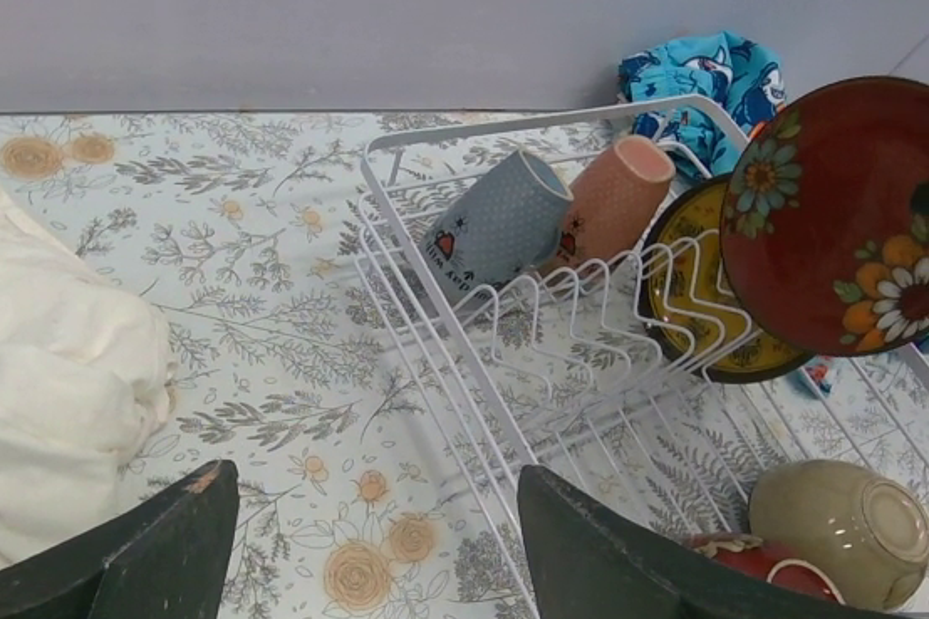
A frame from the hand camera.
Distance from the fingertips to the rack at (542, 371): 0.354 m.
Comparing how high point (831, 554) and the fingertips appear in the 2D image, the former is lower.
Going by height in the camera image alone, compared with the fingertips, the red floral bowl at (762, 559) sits lower.
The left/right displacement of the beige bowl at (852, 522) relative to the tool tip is 0.287 m right.
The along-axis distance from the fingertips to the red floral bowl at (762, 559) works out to 0.080 m.
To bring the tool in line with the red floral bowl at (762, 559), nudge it right.
